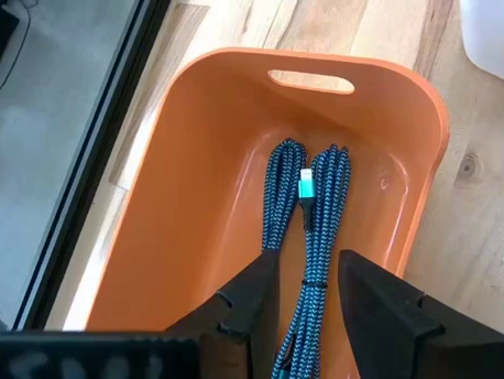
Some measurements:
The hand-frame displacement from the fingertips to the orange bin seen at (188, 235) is 0.066 m to the left, 0.045 m down and 0.115 m forward.
